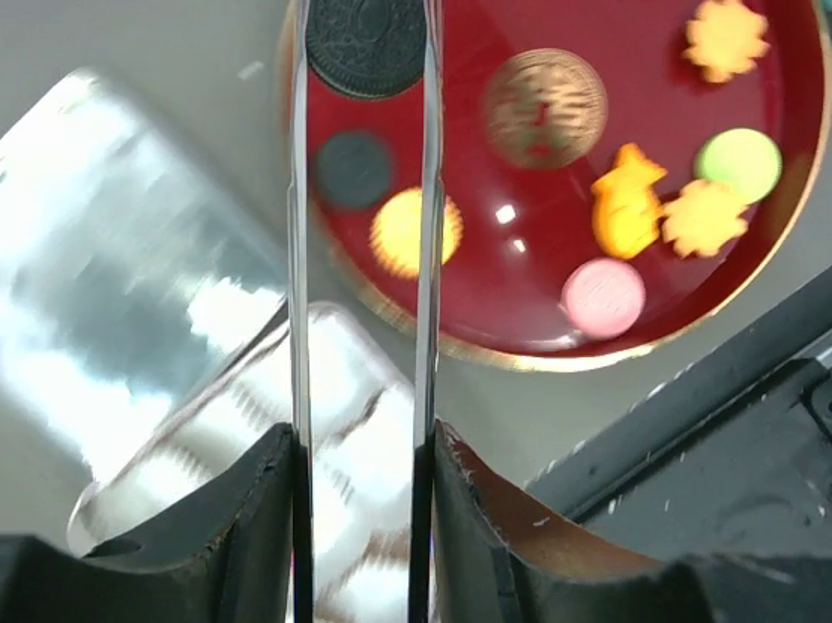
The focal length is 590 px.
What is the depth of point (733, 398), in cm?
36.8
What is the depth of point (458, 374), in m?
0.355
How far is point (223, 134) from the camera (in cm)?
35.1
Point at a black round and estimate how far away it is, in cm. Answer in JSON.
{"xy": [367, 44], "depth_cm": 12.9}
